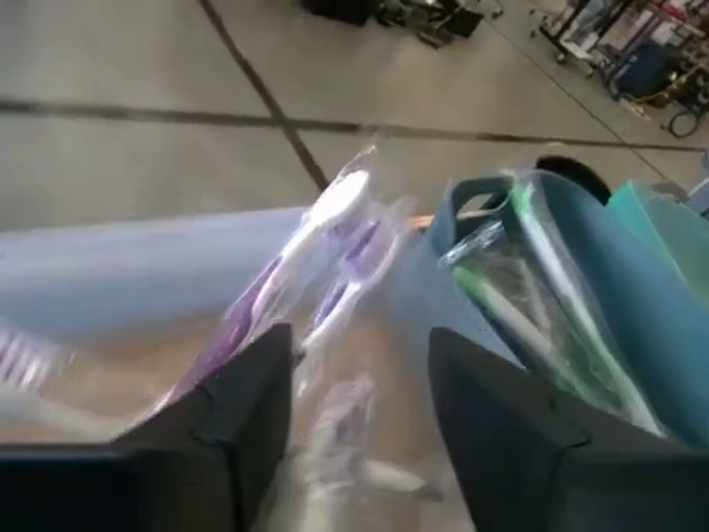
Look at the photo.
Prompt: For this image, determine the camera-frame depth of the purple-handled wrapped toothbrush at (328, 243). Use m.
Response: 0.18 m

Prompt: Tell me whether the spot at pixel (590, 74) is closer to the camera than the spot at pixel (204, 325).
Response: No

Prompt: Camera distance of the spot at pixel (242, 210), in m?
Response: 1.58 m

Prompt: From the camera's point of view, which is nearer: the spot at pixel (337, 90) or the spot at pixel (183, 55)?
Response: The spot at pixel (183, 55)

